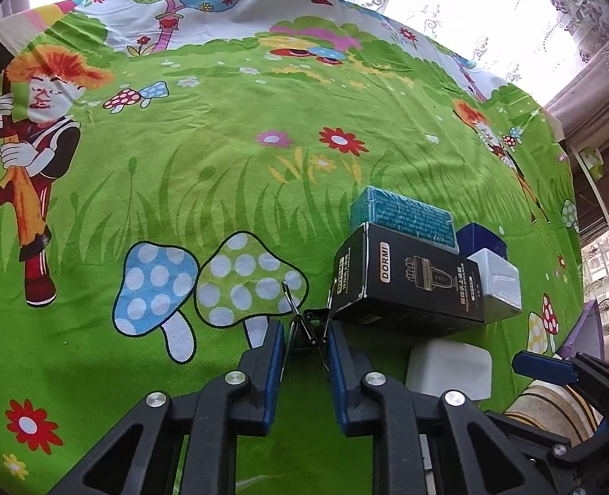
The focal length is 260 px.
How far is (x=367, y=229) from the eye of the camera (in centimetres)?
11.9

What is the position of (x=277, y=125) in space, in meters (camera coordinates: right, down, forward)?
(-0.021, -0.096, 0.191)

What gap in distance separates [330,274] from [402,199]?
2.48 inches

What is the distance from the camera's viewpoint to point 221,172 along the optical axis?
0.517 ft

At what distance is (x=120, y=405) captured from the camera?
0.282 ft

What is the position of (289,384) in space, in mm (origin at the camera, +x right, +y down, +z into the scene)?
(-7, 66, 116)

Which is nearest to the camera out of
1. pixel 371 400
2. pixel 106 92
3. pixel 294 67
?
pixel 371 400

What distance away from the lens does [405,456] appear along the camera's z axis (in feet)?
0.137

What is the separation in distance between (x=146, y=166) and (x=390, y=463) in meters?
0.189

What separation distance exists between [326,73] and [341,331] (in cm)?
28.0

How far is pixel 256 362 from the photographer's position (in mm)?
85

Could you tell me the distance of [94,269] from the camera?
11.0cm

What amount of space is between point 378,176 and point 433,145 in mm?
111

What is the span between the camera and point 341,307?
11.8 centimetres

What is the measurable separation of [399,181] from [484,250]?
0.089m

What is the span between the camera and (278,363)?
0.295 ft

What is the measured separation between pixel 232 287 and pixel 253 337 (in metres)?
0.027

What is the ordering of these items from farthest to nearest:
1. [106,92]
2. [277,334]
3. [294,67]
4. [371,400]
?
[294,67] > [106,92] > [277,334] > [371,400]

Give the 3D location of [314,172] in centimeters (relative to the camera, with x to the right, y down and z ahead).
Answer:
(0.7, -5.2, 17.8)

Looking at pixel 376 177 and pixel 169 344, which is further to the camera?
pixel 376 177

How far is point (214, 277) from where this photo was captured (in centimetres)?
12.9

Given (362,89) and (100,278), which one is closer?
(100,278)

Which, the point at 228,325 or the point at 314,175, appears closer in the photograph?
the point at 228,325
